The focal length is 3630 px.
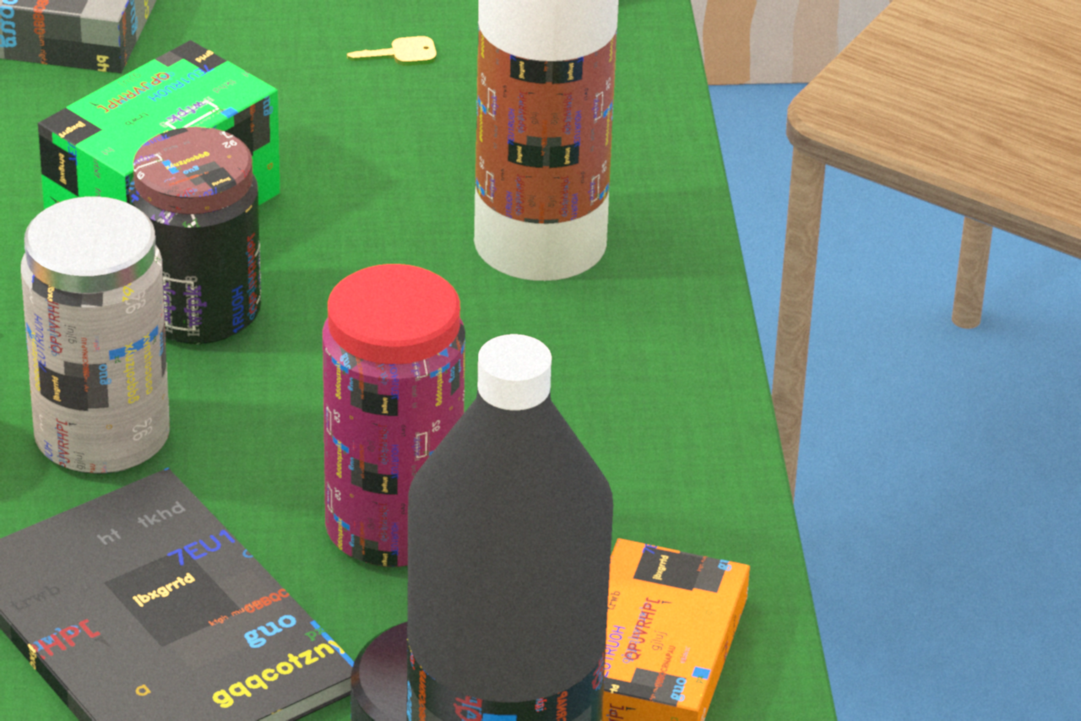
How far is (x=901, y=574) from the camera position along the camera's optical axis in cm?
321.2

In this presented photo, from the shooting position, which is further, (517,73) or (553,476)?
(517,73)

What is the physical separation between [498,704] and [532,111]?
19.73 inches

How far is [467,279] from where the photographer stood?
2.05 metres

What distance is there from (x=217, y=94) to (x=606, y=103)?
0.23m

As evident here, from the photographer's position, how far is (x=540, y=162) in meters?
2.00

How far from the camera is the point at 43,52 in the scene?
220.0 centimetres

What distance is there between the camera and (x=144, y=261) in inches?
72.52

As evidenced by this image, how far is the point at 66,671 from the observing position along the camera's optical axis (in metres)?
1.78

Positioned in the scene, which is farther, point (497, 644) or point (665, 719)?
point (665, 719)

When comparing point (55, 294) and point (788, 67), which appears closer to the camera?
point (55, 294)

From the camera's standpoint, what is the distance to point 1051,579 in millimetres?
3213

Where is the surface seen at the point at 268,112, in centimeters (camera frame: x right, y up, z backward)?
(-15.5, 14.1, -206.6)

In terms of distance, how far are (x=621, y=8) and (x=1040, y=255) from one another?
139.0cm

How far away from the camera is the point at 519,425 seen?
150.6 cm

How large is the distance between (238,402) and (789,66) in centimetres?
190.0

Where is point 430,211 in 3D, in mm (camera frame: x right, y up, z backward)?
(-64, 86, -2100)
